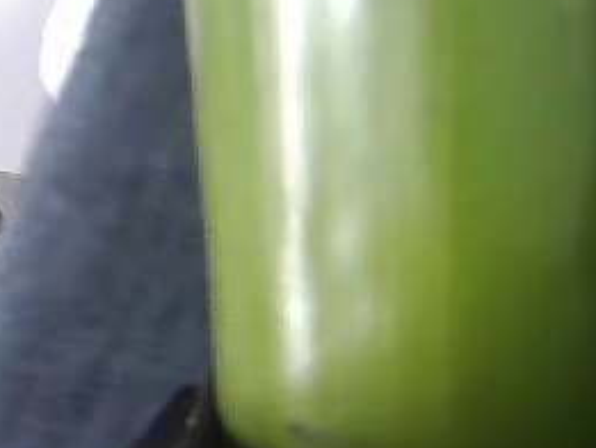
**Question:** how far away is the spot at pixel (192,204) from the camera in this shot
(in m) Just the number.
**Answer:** 0.127

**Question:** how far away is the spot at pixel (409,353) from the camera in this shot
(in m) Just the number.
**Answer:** 0.087

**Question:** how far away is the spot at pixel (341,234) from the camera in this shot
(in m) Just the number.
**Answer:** 0.086

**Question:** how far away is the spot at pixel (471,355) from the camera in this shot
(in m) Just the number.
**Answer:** 0.086

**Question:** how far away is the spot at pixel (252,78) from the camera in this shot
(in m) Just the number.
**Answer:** 0.088

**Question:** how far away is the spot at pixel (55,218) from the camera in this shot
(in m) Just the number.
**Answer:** 0.131

